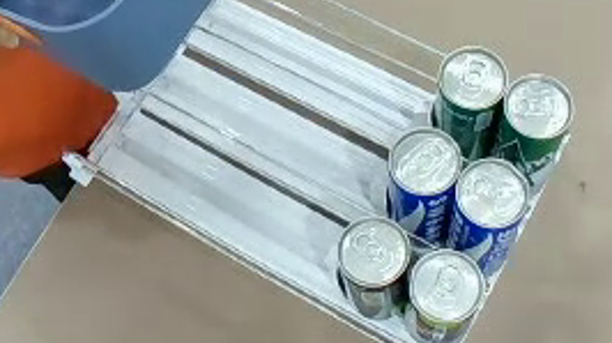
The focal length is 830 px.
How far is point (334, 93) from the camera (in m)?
0.757
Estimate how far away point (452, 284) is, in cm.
55.4
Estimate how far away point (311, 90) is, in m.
0.759
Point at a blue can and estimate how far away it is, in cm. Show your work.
Location: (493, 192)
Endpoints: (456, 201), (518, 227)
Apparent size = √((518 - 456)² + (227 - 201)²) = 67 px
Actual size ≈ 4.7 cm
Depth = focal length · actual size / apparent size = 830 · 4.7 / 67 = 58.2 cm
